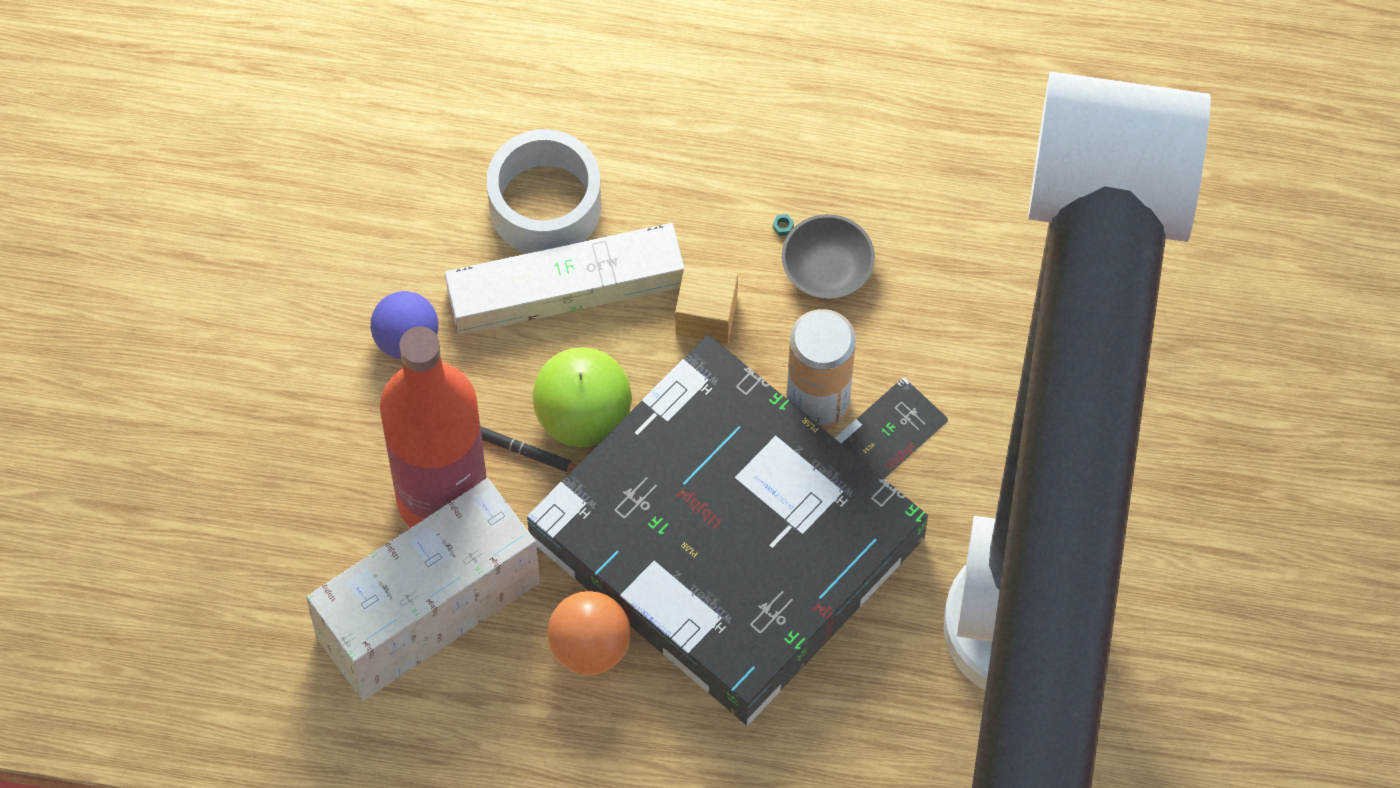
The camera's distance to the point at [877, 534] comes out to 3.19 m.
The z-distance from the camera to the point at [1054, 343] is 2.51 m.
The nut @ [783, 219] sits 3.35 m from the camera.
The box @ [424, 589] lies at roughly 3.12 m from the camera.
